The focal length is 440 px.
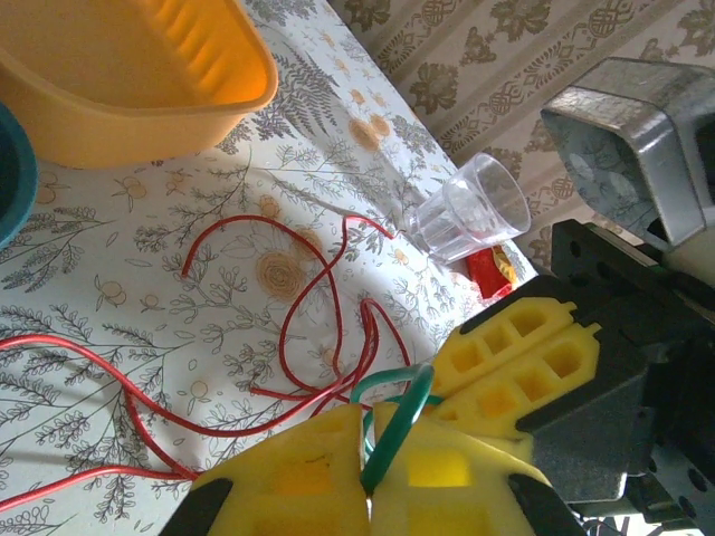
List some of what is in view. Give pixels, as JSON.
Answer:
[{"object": "clear plastic cup", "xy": [469, 207]}, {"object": "green cable", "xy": [409, 418]}]

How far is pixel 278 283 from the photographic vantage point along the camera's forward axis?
299 millimetres

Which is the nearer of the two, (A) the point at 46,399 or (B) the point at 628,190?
(B) the point at 628,190

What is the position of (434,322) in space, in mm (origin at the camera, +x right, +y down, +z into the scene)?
(66, 48, 394)

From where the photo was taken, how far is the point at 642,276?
137 millimetres

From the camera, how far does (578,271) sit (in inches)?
6.37

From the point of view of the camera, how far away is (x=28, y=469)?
0.574 feet

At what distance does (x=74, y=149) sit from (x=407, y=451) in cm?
22.8

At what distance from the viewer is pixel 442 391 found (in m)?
0.14

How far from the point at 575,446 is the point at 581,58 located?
514mm

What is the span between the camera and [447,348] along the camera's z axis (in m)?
0.15

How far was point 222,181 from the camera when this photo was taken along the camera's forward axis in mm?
305

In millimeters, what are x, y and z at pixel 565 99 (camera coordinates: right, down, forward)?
(55, -45, 116)

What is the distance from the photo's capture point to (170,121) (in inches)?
8.70

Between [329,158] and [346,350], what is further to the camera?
[329,158]

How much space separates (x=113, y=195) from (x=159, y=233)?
3.2 centimetres

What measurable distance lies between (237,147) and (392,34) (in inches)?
14.07

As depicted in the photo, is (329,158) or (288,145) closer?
(288,145)
